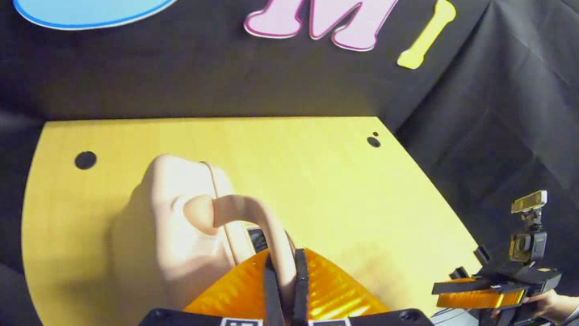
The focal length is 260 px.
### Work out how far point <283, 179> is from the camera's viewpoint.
0.576m

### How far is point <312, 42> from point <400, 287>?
0.620m

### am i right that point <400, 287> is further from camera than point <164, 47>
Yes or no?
Yes

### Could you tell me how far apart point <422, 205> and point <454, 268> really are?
0.242m

